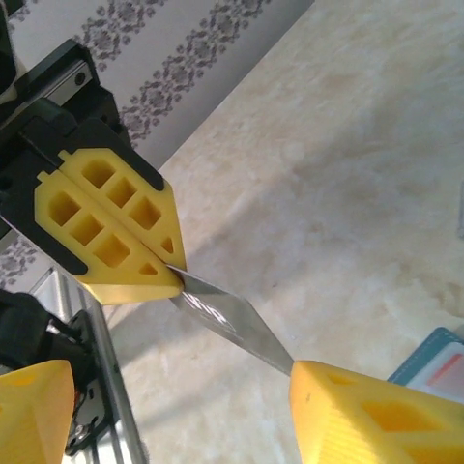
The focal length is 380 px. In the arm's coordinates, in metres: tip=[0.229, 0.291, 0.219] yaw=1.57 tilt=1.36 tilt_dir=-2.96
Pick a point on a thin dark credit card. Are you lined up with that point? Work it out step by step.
Thin dark credit card: pixel (238, 319)
Going straight down, the gripper lands: below the picture
Error right in the picture ≈ -0.002 m
Error up in the picture ≈ 0.038 m
Picture right, in the arm's axes = (cos(yaw), sin(yaw)) = (cos(1.57), sin(1.57)) = (0.001, 1.000)
Picture up, in the arm's axes = (-sin(yaw), cos(yaw)) = (-1.000, 0.001)
Move = error right × picture right + error up × picture up = -0.002 × (0.001, 1.000) + 0.038 × (-1.000, 0.001) = (-0.038, -0.002) m
New position = tip + move = (0.229, 0.291) + (-0.038, -0.002) = (0.191, 0.289) m
Distance to move = √((-0.038)² + (-0.002)²) = 0.038 m
Lined up (within 0.02 m)? 0.038 ≥ 0.02, so no
